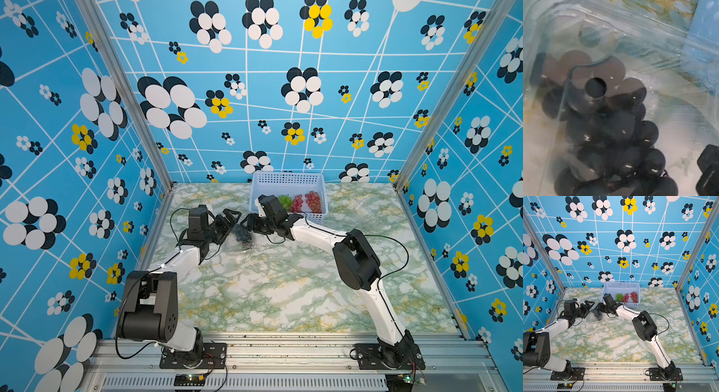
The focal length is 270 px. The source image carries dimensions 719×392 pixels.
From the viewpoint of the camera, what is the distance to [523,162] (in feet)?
0.64

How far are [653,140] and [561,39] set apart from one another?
0.09m

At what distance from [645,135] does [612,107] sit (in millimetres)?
27

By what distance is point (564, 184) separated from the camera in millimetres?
194

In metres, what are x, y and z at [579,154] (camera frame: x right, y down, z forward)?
(-0.021, 0.030, 0.186)

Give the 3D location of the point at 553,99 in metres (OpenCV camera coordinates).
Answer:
(-0.036, 0.000, 0.191)

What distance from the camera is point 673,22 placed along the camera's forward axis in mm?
253

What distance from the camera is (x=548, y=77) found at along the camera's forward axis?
0.20 meters

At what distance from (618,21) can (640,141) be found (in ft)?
0.29

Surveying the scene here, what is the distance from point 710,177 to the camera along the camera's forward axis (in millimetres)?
142

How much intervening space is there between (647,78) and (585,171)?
0.09 m

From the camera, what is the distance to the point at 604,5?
8.52 inches

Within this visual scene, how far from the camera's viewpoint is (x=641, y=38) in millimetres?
235

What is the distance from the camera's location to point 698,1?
0.27 metres

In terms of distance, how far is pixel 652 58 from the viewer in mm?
240

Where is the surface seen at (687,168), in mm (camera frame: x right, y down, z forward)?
(62, 64, 264)
